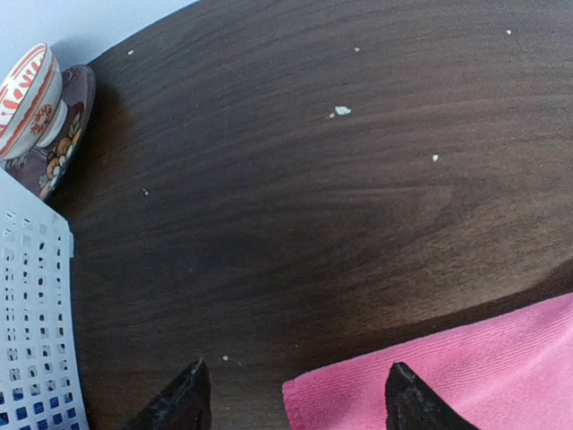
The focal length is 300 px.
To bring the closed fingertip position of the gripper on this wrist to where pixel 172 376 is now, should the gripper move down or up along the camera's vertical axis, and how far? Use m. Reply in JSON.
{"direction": "down", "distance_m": 0.031}

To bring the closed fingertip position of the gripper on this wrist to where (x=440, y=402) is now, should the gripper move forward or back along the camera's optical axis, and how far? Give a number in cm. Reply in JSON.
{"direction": "back", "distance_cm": 3.0}

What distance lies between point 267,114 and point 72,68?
0.226 m

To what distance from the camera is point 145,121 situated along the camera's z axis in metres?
0.189

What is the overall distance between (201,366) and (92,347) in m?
0.130

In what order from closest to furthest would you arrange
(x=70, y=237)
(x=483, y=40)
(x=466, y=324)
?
(x=466, y=324), (x=483, y=40), (x=70, y=237)

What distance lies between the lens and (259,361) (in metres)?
0.134

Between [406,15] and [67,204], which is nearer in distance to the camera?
[406,15]

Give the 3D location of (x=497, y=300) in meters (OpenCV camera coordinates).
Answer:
(0.093, 0.035, 0.114)

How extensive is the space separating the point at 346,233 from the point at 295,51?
121 millimetres

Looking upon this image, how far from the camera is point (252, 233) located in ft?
0.490

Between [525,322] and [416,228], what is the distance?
0.068 metres

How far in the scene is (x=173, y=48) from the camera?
20.3 centimetres

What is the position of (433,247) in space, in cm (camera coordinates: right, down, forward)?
(6.4, 1.1, 12.7)

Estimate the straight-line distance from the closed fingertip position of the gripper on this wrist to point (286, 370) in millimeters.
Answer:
41

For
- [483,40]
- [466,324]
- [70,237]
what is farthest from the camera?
[70,237]

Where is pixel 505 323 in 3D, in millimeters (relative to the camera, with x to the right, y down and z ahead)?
(93, 44, 105)

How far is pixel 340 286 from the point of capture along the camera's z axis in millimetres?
134

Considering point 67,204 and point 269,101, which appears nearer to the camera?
point 269,101

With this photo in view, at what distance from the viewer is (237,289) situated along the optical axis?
0.475 feet

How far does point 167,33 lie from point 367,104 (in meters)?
0.192

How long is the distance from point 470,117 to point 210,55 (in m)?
0.176

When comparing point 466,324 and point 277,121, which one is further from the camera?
point 277,121

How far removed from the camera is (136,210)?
17.2 centimetres

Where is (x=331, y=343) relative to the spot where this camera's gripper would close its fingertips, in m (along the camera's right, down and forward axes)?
(0.016, 0.001, 0.035)

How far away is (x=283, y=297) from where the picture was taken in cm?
13.9

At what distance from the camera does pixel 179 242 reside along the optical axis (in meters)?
0.159
